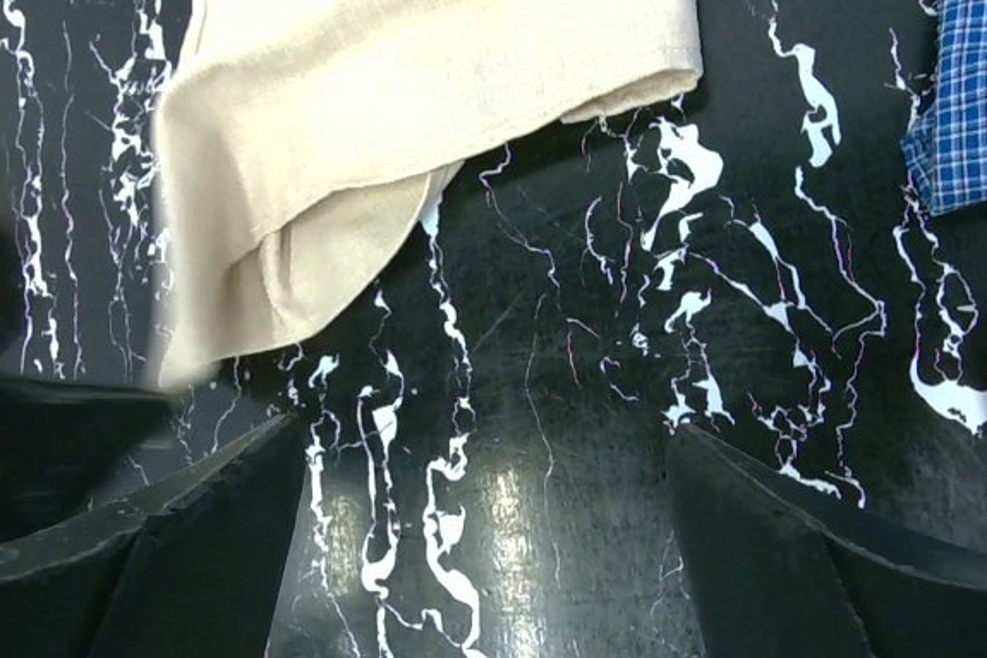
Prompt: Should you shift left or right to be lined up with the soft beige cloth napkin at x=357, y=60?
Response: left

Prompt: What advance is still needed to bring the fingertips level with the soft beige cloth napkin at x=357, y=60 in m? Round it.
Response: 0.25 metres

